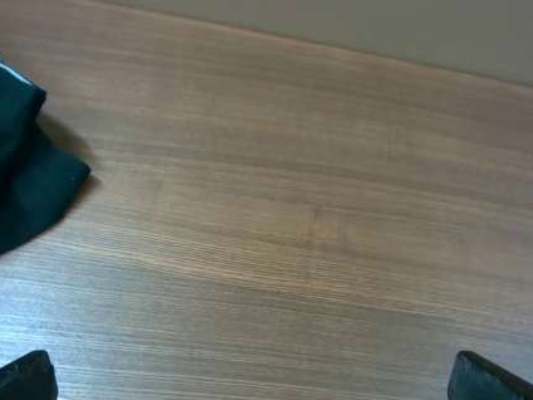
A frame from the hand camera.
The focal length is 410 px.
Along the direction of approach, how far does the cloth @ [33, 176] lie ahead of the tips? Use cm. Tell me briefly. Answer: Estimated 29.2 centimetres.
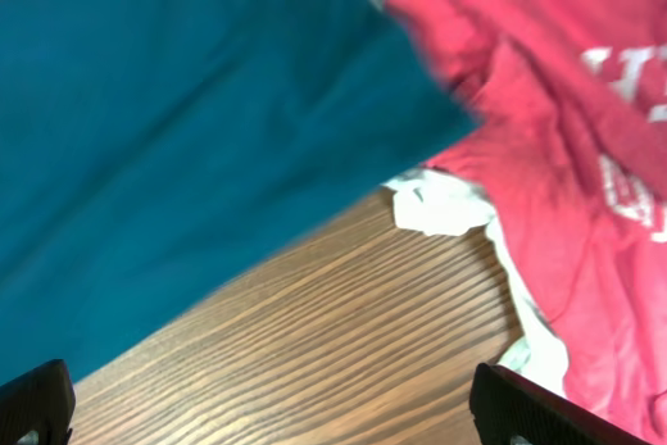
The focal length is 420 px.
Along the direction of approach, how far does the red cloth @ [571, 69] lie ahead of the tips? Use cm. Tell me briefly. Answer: Estimated 20.7 centimetres.
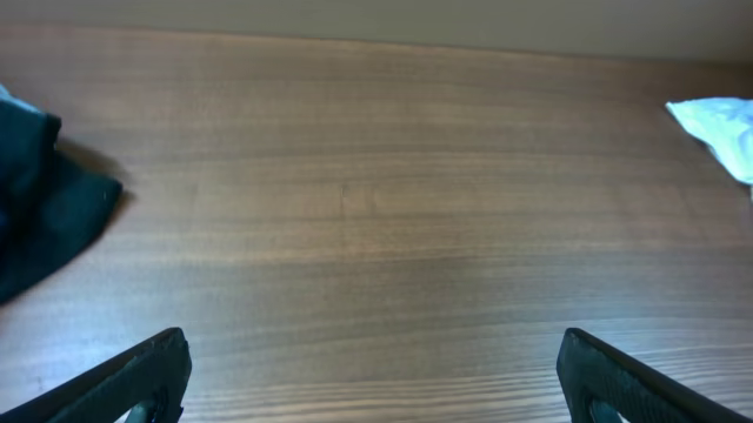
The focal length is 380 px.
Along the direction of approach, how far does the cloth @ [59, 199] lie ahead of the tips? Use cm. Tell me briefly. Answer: Estimated 26.2 centimetres.
